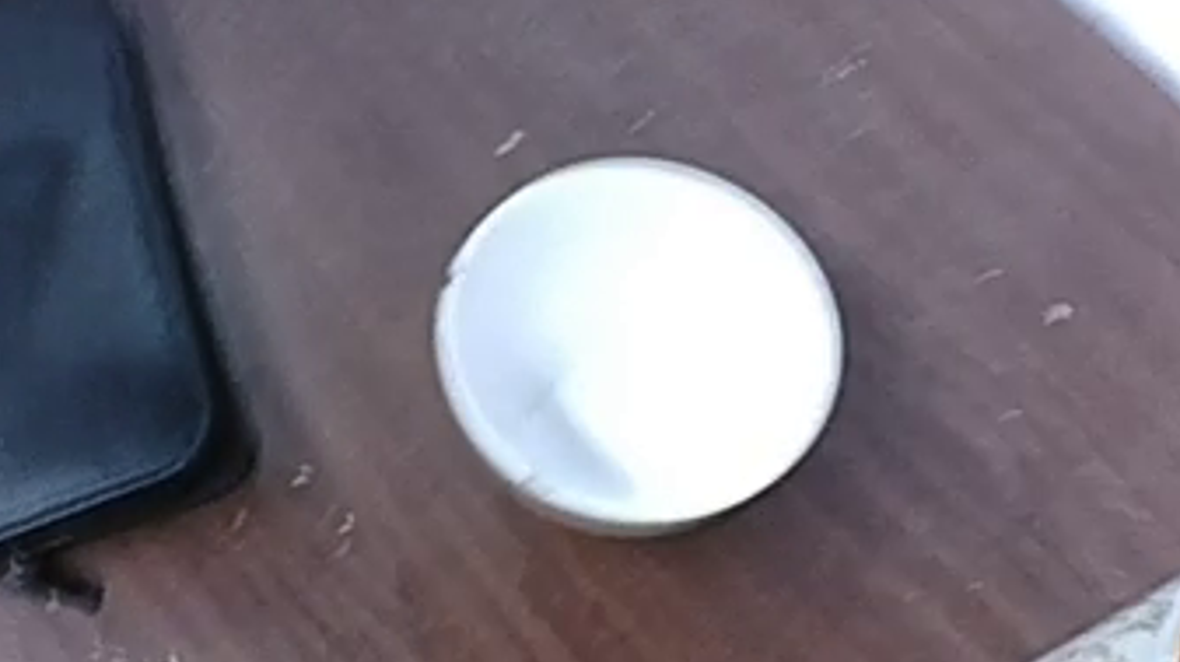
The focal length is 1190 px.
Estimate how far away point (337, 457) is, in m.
0.375
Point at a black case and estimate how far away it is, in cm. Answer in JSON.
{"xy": [71, 394], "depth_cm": 33.2}
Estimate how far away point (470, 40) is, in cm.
47.1
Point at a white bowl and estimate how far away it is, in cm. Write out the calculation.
Location: (639, 341)
Edge pixels: (533, 184), (743, 499)
Size in pixels = sqrt((743 - 533)^2 + (499 - 184)^2) = 379 px
True size: about 11.5 cm
Distance from the camera = focal length * true size / size in pixels = 1190 * 11.5 / 379 = 36.1 cm
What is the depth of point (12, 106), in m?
0.373
